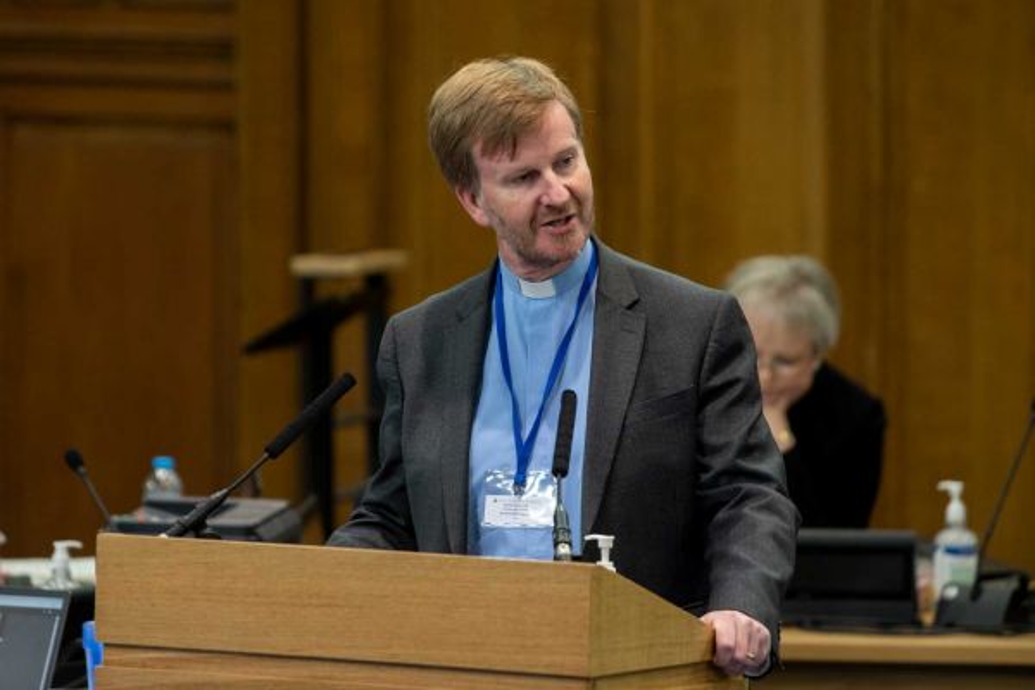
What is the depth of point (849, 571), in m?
9.930
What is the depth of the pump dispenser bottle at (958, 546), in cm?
1021.9
